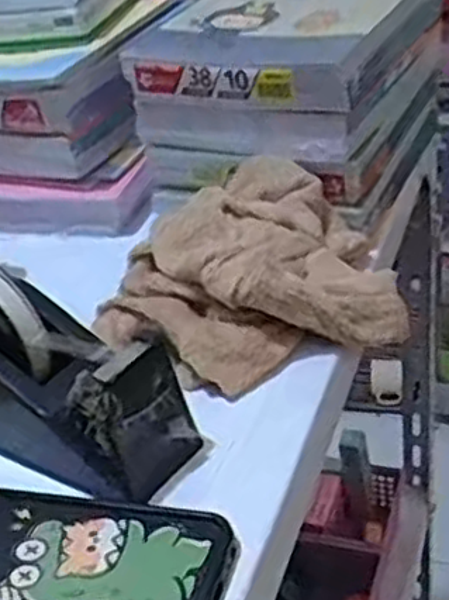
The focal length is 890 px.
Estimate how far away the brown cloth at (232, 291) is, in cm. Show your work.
Opposite edges: (95, 333), (321, 182)
Physical span ≈ 16.5 cm
Apparent span = √((321 - 95)² + (333 - 182)²) = 272 px
Distance = focal length · physical span / apparent span = 890 · 16.5 / 272 = 54.0 cm
